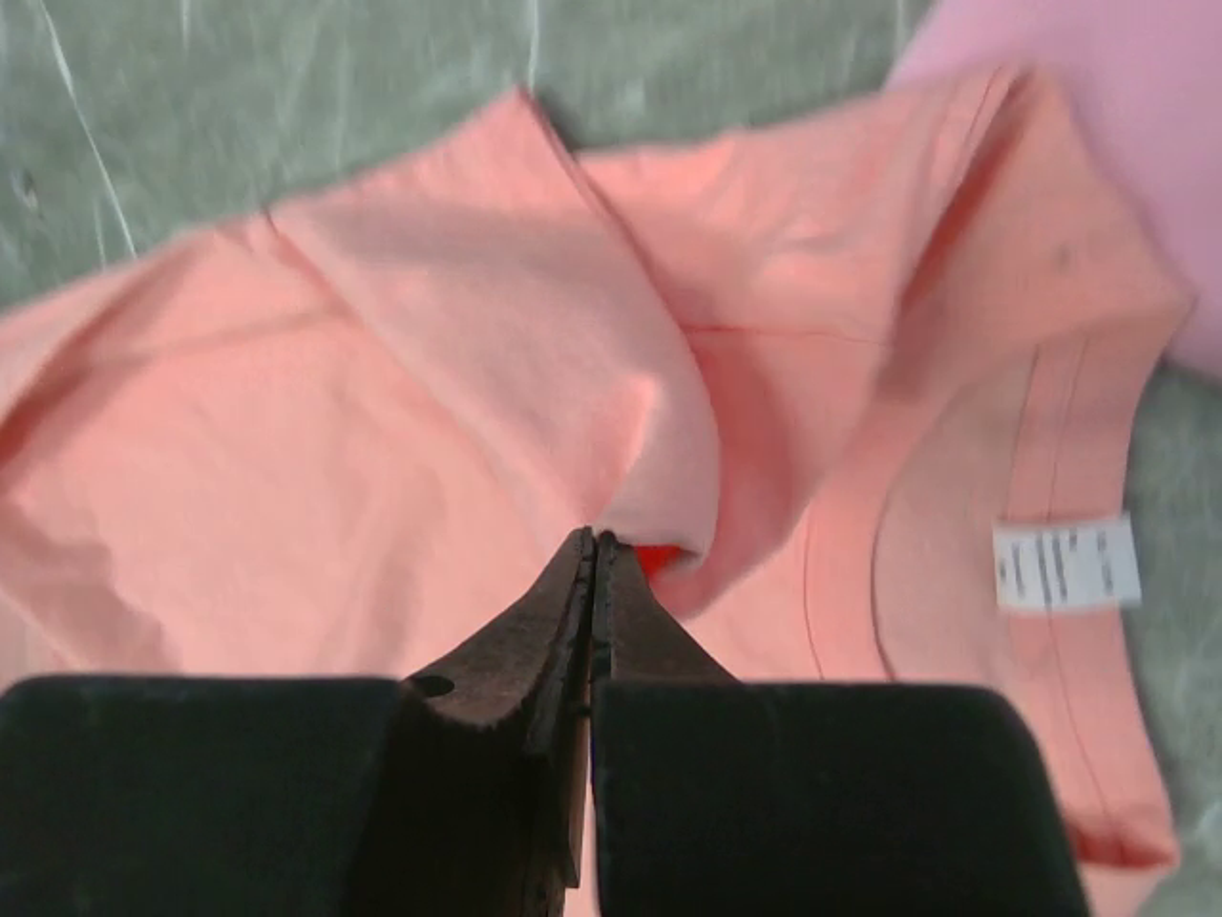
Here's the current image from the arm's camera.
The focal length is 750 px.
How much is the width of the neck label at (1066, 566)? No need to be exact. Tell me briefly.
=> 25mm
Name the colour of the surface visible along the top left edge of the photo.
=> Greyish green with pale streaks
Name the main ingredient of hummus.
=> Chickpeas
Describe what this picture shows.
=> A dark two-fingered gripper is at a fold of a salmon-pink garment lying on a green marbled surface, with something pink in the top right corner.
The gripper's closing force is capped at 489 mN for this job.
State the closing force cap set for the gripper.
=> The closing force is capped at 489 mN.
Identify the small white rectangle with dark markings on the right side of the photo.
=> It is a label sewn onto a piece of clothing.
